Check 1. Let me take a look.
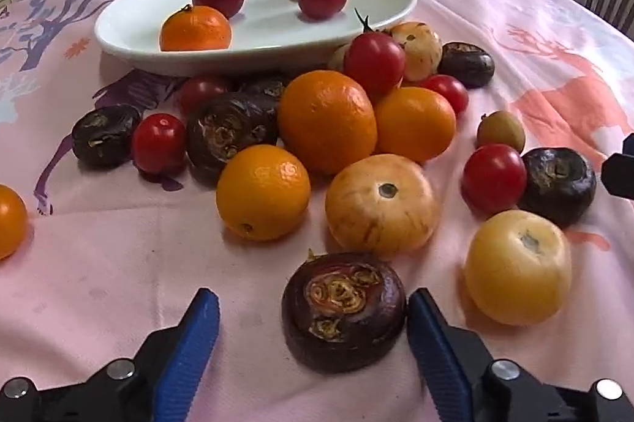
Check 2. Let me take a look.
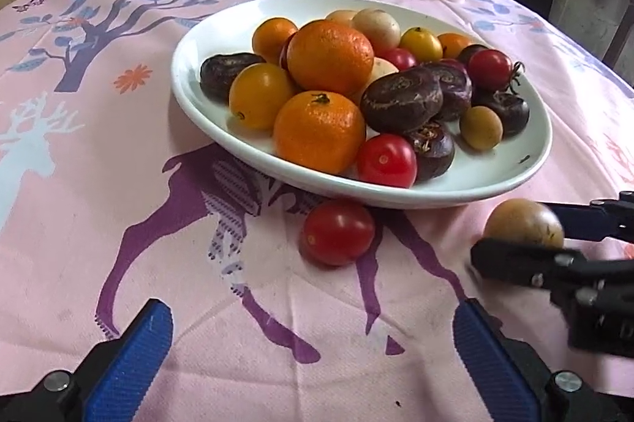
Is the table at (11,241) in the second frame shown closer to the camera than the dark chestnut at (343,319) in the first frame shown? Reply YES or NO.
NO
